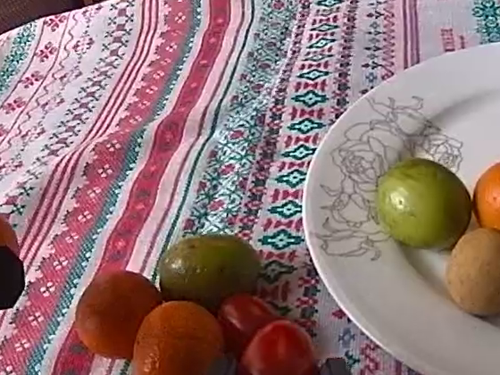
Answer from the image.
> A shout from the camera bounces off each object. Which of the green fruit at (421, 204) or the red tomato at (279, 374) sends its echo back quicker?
The red tomato
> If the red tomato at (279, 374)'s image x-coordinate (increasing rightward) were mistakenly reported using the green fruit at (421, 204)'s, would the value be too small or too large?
Too large
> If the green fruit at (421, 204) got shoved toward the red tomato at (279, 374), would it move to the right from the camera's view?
No
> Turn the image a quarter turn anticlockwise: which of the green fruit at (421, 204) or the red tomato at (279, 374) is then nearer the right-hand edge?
The red tomato
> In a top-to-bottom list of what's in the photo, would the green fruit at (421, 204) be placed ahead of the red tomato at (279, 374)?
Yes
